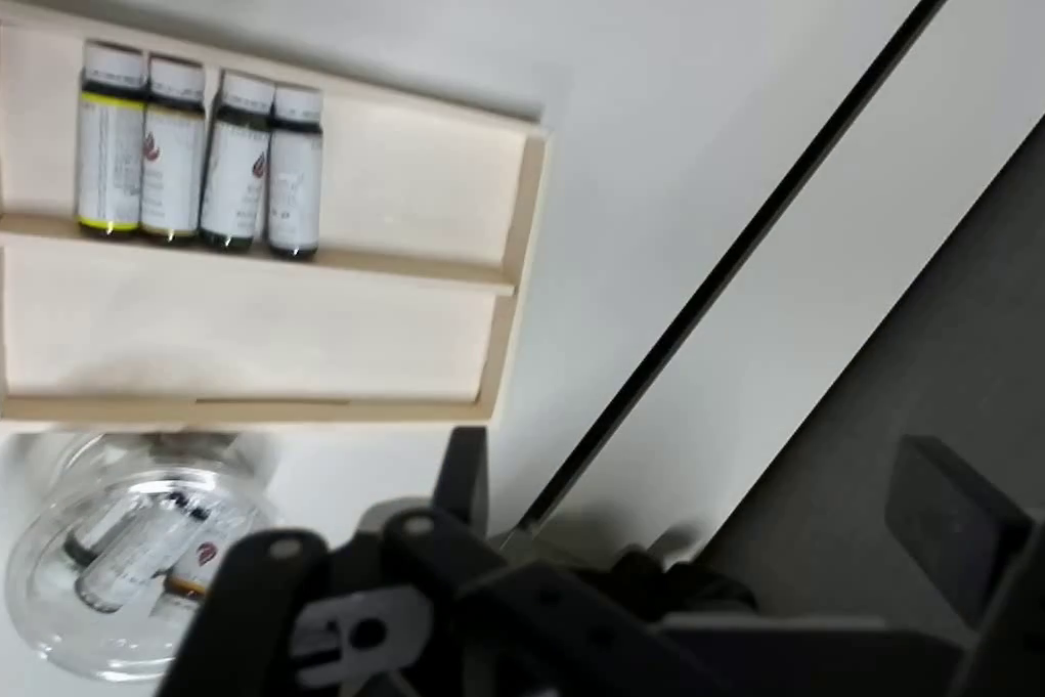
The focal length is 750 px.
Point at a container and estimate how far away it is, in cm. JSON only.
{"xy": [48, 616], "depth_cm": 35.4}
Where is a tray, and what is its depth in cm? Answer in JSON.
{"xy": [247, 333], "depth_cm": 39.2}
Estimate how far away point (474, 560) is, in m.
0.106
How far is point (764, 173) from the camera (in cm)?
50.0
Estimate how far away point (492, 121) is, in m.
0.404
